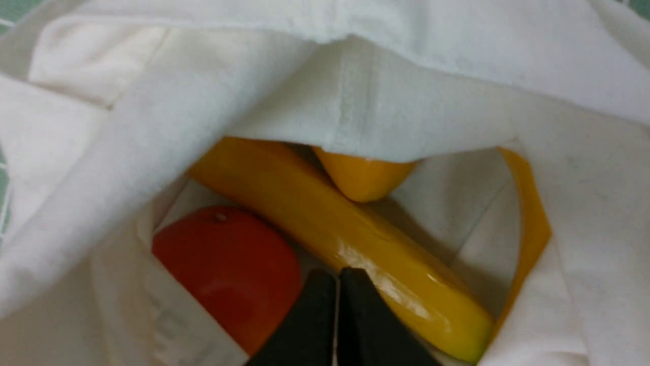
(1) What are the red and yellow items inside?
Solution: White fabric, like a cloth bag
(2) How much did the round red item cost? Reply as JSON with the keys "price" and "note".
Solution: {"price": null, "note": "The photo doesn't show what it cost, so I can't tell."}
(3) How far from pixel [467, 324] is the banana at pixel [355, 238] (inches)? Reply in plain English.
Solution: Taking depth into account, the banana at pixel [355, 238] and pixel [467, 324] are 2.3 inches apart.
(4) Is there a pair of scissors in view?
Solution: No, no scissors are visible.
